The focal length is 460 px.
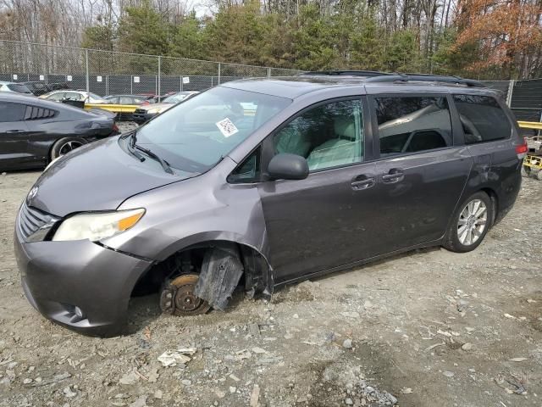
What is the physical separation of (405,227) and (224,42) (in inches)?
1404

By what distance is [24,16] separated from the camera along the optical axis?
4684 cm

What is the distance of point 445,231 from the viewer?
4484mm

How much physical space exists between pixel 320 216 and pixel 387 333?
3.16 ft

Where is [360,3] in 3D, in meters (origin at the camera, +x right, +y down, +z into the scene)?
(7.37, -16.45, 37.59)

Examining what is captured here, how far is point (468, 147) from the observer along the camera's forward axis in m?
4.40

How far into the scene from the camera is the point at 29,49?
20.6 m

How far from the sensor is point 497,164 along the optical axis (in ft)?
15.3

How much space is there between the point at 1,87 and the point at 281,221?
68.0 feet

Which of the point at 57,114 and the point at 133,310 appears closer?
the point at 133,310

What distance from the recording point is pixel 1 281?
3.64 meters

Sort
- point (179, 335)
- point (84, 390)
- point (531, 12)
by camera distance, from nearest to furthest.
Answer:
1. point (84, 390)
2. point (179, 335)
3. point (531, 12)

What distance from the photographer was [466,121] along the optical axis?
4.44 metres

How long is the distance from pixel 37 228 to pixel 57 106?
5.82 metres

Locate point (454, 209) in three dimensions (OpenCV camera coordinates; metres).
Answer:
(1.77, 0.06, 4.41)

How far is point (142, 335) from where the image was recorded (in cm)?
301

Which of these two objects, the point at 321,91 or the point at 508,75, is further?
the point at 508,75

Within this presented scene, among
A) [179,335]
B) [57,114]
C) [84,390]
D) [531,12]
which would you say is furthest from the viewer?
[531,12]

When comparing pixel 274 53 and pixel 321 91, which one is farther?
pixel 274 53

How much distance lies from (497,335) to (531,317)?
0.51 m

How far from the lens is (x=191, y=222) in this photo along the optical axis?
2.83 metres

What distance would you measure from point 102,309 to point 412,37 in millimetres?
38217

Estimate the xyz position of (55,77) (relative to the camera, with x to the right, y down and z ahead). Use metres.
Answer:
(-10.60, -6.18, 22.41)
